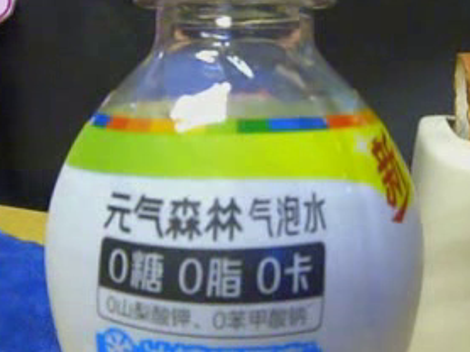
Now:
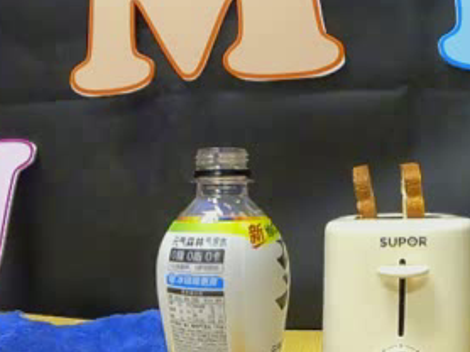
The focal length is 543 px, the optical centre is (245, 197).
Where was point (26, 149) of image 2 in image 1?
[2, 0]
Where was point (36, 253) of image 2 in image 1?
[11, 129]
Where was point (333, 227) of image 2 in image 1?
[435, 148]
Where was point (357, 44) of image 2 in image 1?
out of view
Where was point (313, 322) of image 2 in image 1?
hidden
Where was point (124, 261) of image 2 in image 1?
hidden
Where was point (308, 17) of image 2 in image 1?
out of view
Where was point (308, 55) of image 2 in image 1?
out of view
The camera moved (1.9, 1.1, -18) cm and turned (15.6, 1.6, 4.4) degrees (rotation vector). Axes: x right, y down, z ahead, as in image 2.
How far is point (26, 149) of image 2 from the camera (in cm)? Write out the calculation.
Match in image 1: (2, 0)
Lens distortion: too large to triangulate
Estimated depth ~ 75.2 cm
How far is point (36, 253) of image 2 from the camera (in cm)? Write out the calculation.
Match in image 1: (11, 129)
Lens distortion: too large to triangulate
Estimated depth ~ 77.3 cm
